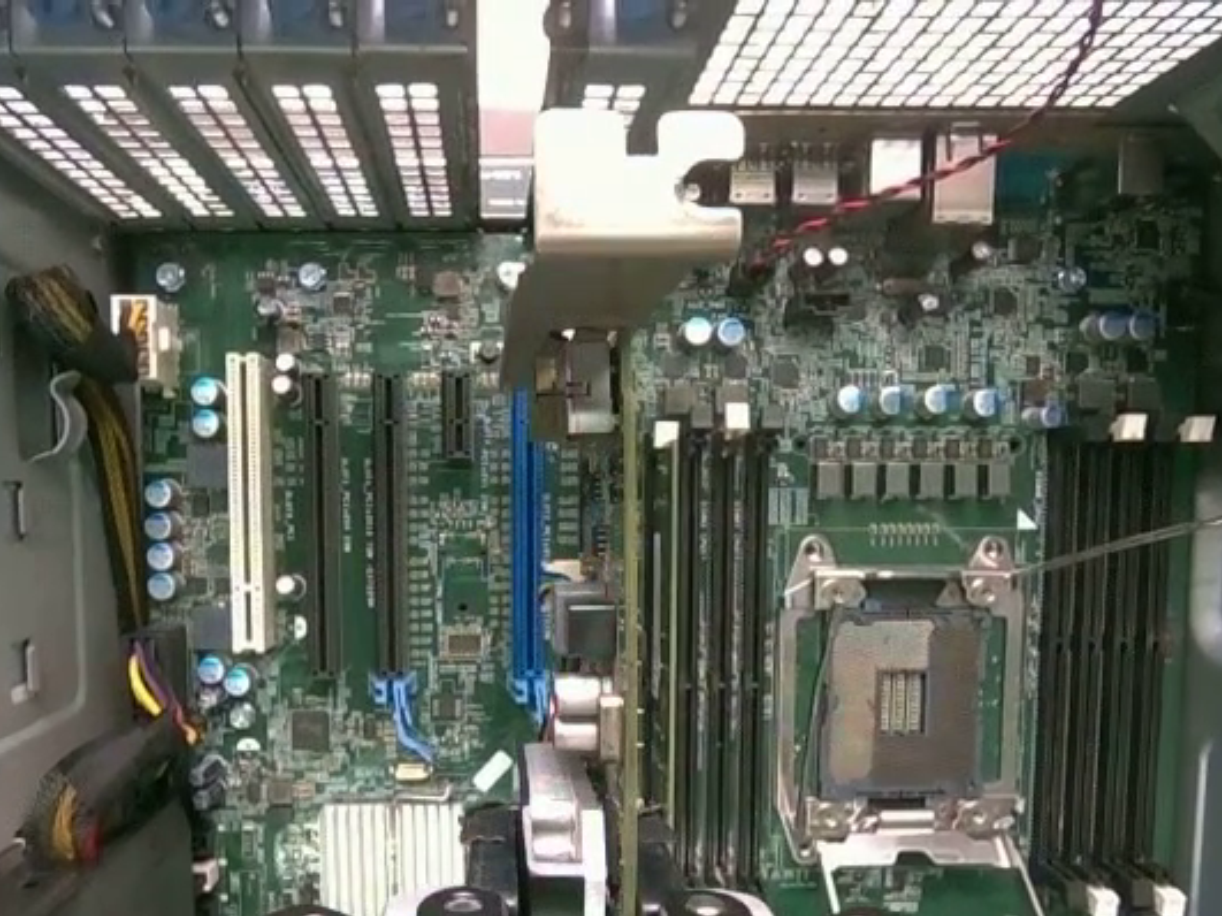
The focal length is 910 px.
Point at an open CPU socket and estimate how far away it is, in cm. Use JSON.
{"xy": [898, 703], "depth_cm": 27.9}
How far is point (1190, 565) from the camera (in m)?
0.281
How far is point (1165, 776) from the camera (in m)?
0.285
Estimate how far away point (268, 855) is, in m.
0.279
